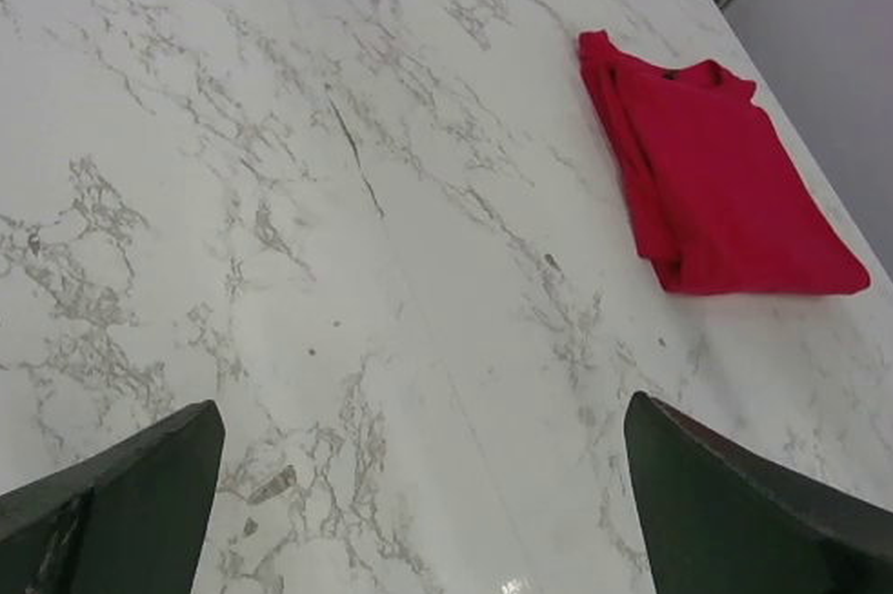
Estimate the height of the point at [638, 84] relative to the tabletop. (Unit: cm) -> The point at [638, 84] is 3.9 cm above the tabletop.
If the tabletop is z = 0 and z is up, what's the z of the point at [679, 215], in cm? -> The point at [679, 215] is 3.2 cm above the tabletop.
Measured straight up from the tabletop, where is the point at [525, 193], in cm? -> The point at [525, 193] is 0.0 cm above the tabletop.
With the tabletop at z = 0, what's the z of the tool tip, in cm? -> To bring its tips level with the tabletop, the hand must descend 18.8 cm.
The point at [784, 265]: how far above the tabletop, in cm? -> Relative to the tabletop, the height of the point at [784, 265] is 3.1 cm.
